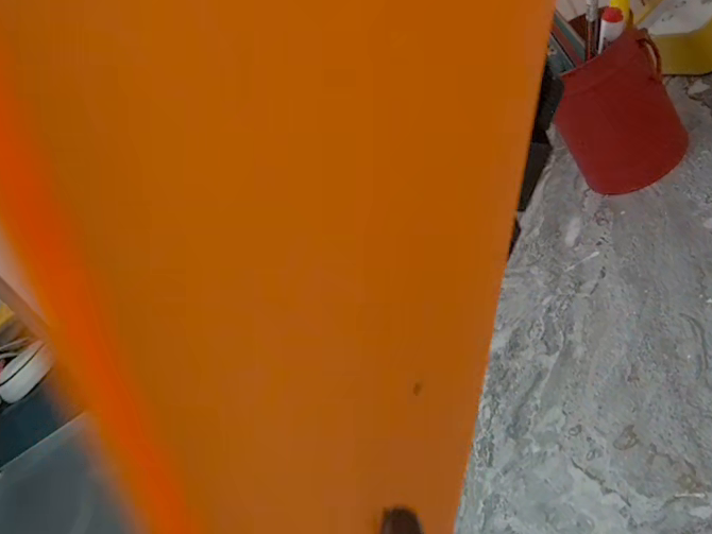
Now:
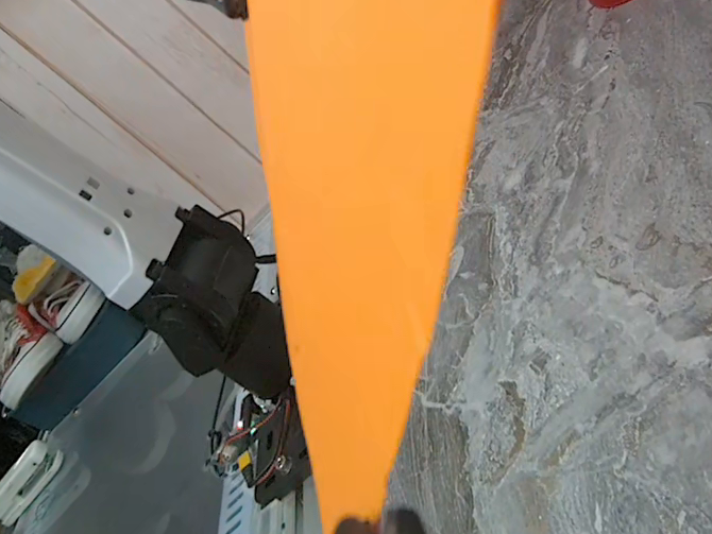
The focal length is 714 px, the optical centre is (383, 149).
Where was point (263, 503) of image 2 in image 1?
out of view
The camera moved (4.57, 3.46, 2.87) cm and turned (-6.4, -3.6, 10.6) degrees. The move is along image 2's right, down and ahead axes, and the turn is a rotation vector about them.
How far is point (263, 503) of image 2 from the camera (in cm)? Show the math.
Match in image 1: out of view, so can't triangulate
Depth ≈ 50.4 cm
